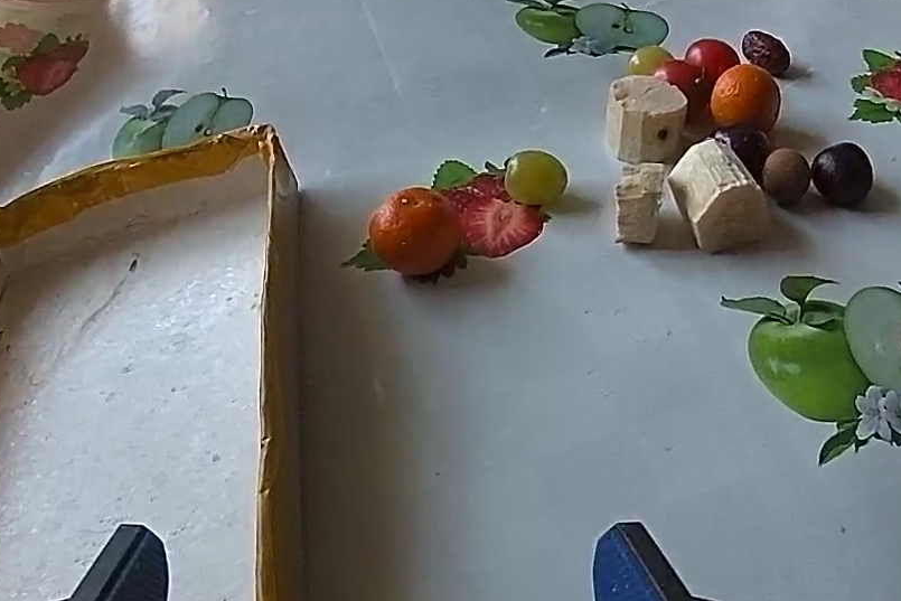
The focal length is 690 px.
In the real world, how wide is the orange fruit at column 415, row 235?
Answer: 3.4 cm
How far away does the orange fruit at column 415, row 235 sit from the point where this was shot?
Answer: 25.6 cm
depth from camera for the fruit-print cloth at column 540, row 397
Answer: 22.0 cm
